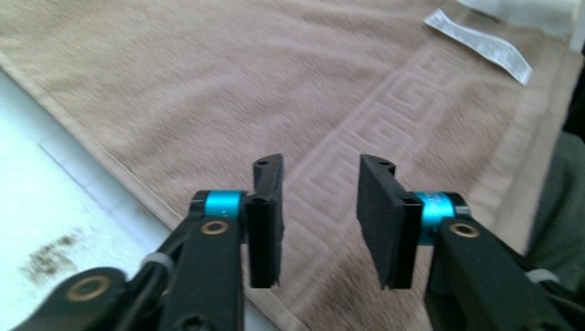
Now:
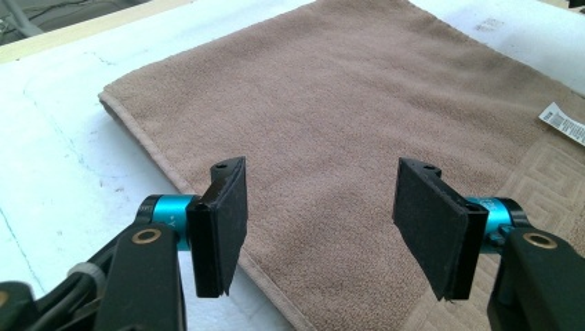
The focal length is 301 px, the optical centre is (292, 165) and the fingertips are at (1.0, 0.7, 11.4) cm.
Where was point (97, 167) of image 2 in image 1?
out of view
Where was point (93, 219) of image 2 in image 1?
out of view
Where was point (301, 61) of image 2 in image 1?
out of view
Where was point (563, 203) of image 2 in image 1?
[440, 90]
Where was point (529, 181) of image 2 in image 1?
[411, 76]
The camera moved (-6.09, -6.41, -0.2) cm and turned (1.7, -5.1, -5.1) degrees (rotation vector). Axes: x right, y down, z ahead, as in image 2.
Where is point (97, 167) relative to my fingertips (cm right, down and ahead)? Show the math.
In image 1: out of view, so can't triangulate
Depth by eye ≈ 21.5 cm
Right of the camera ≈ -14.1 cm
Down from the camera ≈ 0.1 cm
Offset = (right, down, depth) − fingertips = (-14.1, 0.1, 21.5) − (1.0, 0.7, 11.4) = (-15.1, -0.6, 10.1) cm
Would closing now pinch that exact spot? no
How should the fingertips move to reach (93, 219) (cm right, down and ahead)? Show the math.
In image 1: out of view, so can't triangulate
Depth by eye ≈ 18.9 cm
Right of the camera ≈ -12.7 cm
Down from the camera ≈ 3.5 cm
Offset = (right, down, depth) − fingertips = (-12.7, 3.5, 18.9) − (1.0, 0.7, 11.4) = (-13.7, 2.8, 7.5) cm
Would closing now pinch that exact spot? no
